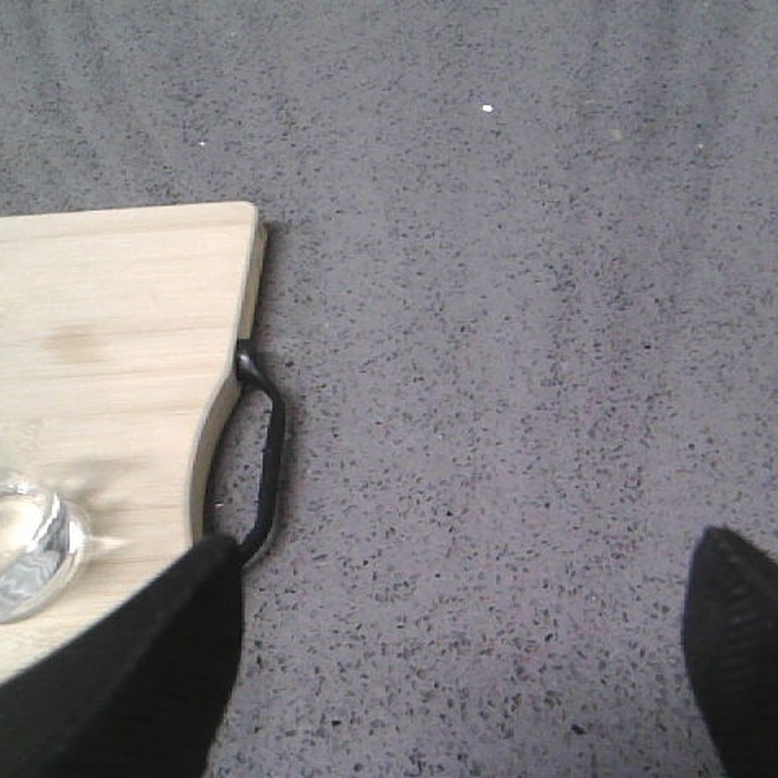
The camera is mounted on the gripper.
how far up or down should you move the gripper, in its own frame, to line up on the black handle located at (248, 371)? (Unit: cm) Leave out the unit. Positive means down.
3.7

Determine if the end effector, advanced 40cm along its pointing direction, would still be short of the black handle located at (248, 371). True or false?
False.

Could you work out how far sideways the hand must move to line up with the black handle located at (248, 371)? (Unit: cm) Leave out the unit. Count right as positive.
-8.6

